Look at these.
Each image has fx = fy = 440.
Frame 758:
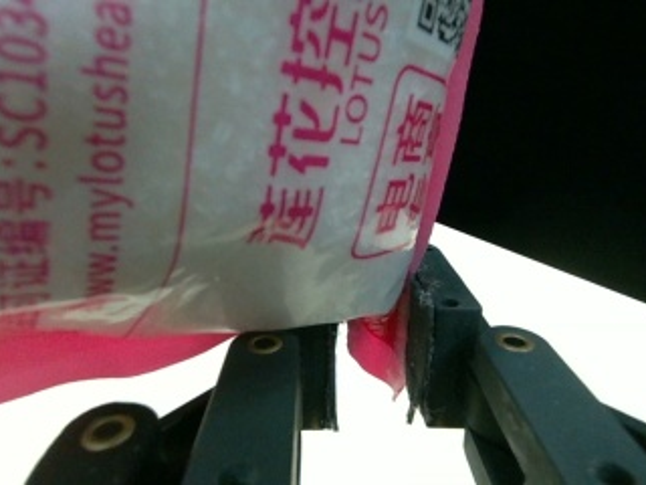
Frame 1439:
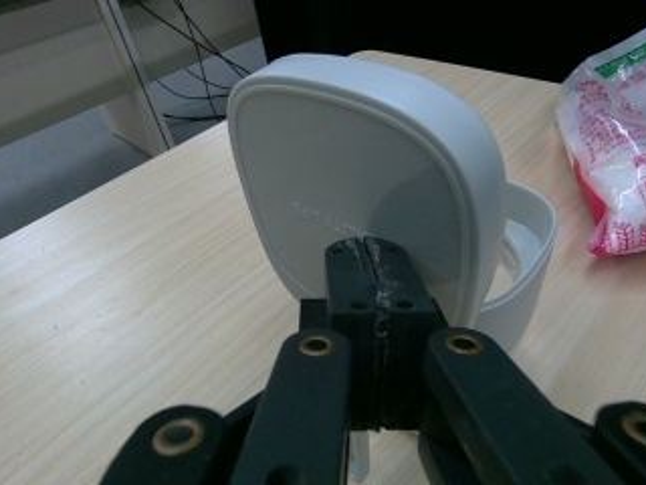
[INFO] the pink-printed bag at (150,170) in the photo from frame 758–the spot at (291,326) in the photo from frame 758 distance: 37 mm
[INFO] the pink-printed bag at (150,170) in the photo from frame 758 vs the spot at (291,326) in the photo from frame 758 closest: the pink-printed bag at (150,170) in the photo from frame 758
